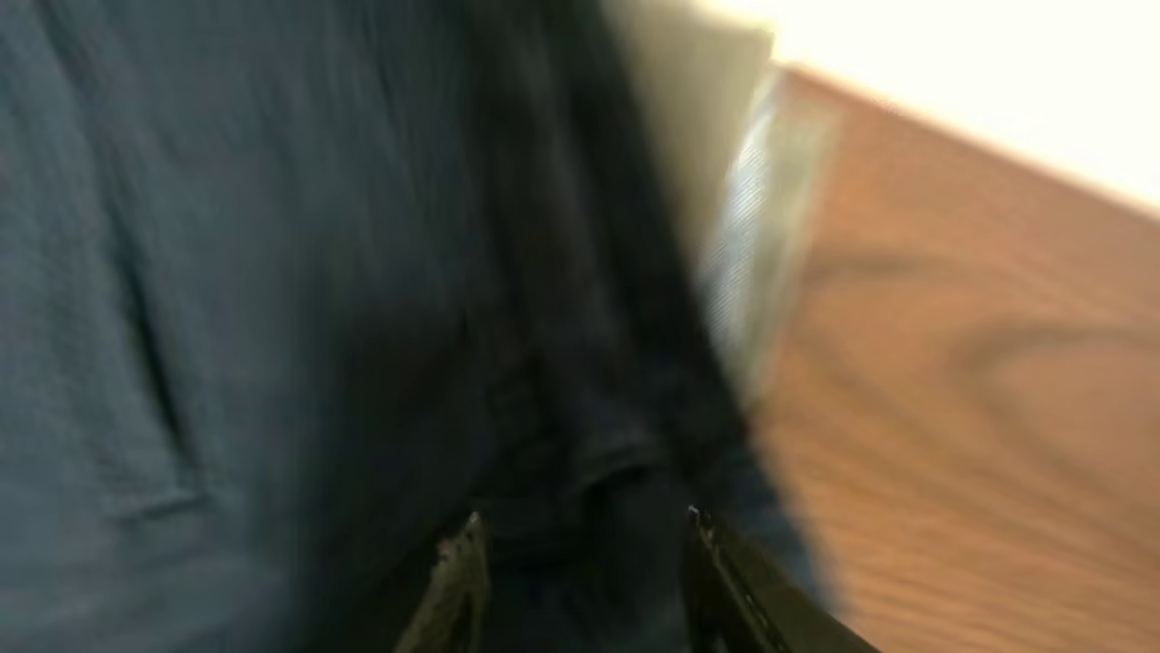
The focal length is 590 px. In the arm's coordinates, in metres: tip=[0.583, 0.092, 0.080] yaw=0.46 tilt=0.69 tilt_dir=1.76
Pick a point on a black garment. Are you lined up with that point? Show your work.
Black garment: pixel (348, 318)
Going straight down, the gripper lands at: (517, 494)
Error right in the picture ≈ -0.053 m
Error up in the picture ≈ 0.052 m
Picture right, in the arm's axes = (cos(yaw), sin(yaw)) = (cos(0.46), sin(0.46)) = (0.896, 0.444)
Picture up, in the arm's axes = (-sin(yaw), cos(yaw)) = (-0.444, 0.896)
Move = error right · picture right + error up · picture up = -0.053 · (0.896, 0.444) + 0.052 · (-0.444, 0.896) = (-0.071, 0.023) m
Goal = tip + move = (0.583, 0.092) + (-0.071, 0.023) = (0.512, 0.115) m
Distance to move = √((-0.071)² + 0.023²) = 0.075 m
Lined up (within 0.02 m)? 0.075 ≥ 0.02, so no
